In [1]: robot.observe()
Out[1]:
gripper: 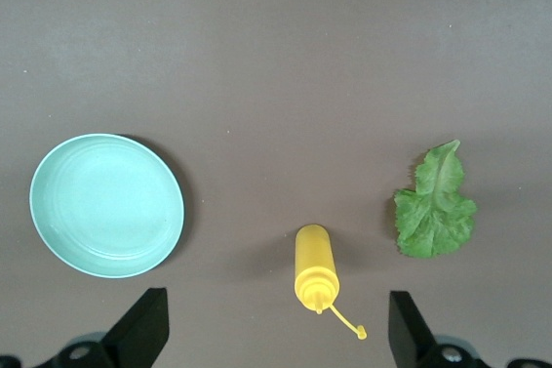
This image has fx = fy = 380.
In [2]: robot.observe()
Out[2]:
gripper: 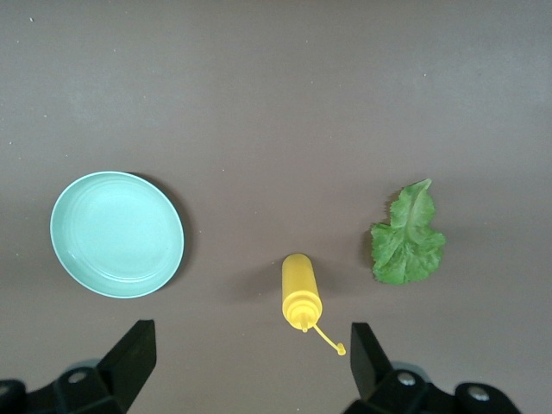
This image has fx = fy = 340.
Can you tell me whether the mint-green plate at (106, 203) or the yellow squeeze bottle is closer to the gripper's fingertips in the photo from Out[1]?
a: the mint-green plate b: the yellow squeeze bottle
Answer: b
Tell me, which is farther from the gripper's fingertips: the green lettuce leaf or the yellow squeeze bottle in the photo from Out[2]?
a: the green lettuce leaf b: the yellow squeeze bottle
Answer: a
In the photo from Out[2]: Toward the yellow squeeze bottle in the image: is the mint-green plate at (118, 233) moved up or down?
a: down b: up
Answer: a
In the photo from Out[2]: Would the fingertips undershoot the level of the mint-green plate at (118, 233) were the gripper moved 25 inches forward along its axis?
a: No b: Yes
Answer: a
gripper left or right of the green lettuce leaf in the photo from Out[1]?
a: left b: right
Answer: a
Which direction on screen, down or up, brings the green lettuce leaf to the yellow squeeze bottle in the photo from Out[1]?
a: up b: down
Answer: b
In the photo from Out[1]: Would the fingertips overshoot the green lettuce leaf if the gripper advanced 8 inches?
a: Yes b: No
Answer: b
